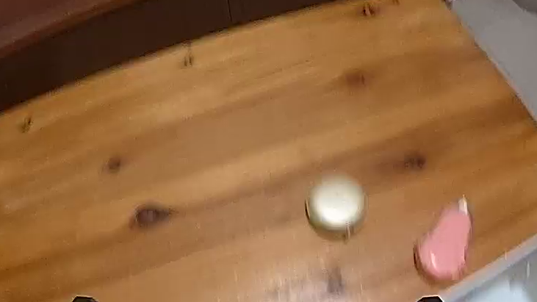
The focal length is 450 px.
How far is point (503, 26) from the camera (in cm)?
134.8
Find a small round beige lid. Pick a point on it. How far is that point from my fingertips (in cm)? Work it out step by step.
Where the fingertips would meet: at (252, 301), depth ~ 13.1 cm
Small round beige lid: at (334, 207), depth ~ 38.3 cm
Ahead = object depth - fingertip depth = 38.3 - 13.1 = 25.2 cm
Right of the fingertips ~ 7.0 cm
Down from the fingertips ~ -1.4 cm
Straight-line distance = sqrt(ahead**2 + right**2 + down**2) = sqrt(25.2**2 + 7.0**2 + (-1.4)**2) = 26.2 cm
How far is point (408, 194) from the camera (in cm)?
40.1
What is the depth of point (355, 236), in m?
0.387
